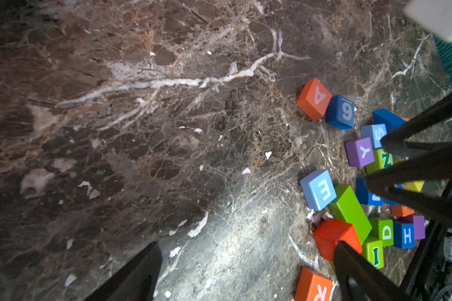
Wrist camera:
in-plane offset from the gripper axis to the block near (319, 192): 7.3 centimeters to the right, 2.7 centimeters down
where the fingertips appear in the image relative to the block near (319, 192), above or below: below
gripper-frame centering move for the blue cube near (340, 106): 10.8 centimeters to the right, 3.9 centimeters up
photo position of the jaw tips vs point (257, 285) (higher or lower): higher
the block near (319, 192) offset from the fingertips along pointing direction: 7.7 centimeters
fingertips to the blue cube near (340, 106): 18.0 centimeters
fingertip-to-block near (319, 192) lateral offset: 7.3 centimeters to the right
